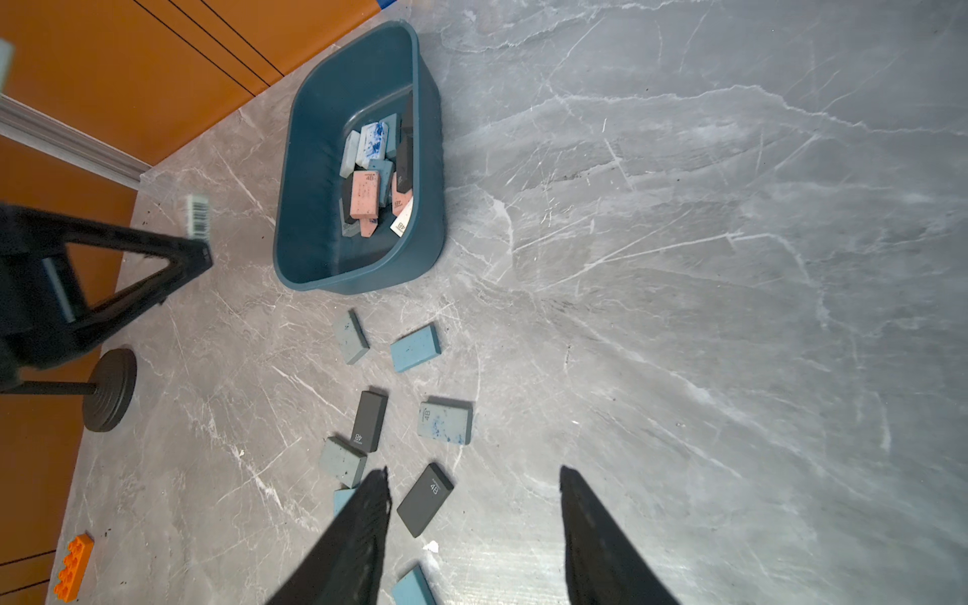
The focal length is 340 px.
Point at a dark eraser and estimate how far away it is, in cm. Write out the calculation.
Pixel: (431, 488)
Edges: (406, 525), (443, 473)
Apparent span = √((443 − 406)² + (525 − 473)²) = 64 px
Actual span ≈ 4.8 cm
Distance = focal length × actual span / apparent span = 340 × 4.8 / 64 = 25.5 cm
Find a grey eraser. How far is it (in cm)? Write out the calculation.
Pixel: (348, 333)
Edges: (340, 313), (358, 359)
Apparent span = √((358 − 340)² + (359 − 313)²) = 49 px
Actual span ≈ 5.0 cm
Distance = focal length × actual span / apparent span = 340 × 5.0 / 49 = 34.7 cm
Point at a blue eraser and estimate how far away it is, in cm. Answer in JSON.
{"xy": [415, 349], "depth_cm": 29.7}
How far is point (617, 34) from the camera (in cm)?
29.5
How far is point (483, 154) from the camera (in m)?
0.326
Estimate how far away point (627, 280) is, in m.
0.245
